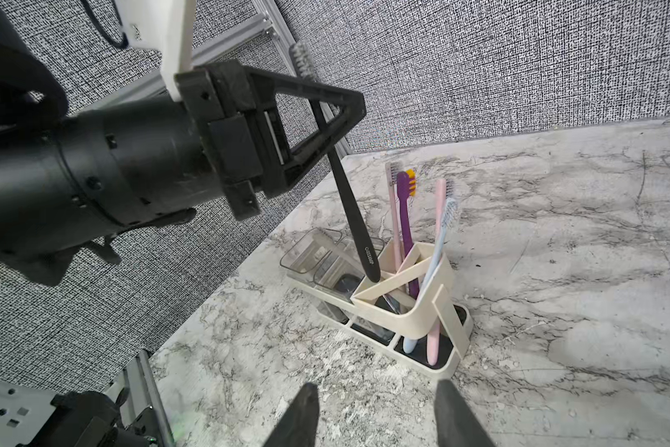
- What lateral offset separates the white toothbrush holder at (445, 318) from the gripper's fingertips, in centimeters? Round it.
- right by 6 centimeters
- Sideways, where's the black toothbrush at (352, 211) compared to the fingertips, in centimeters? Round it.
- left by 2 centimeters
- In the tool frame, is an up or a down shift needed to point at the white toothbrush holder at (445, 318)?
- down
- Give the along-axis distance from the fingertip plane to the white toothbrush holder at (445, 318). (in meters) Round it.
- 0.14 meters
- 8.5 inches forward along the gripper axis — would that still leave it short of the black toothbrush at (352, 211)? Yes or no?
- no
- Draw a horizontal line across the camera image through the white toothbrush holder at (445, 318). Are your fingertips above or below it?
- below
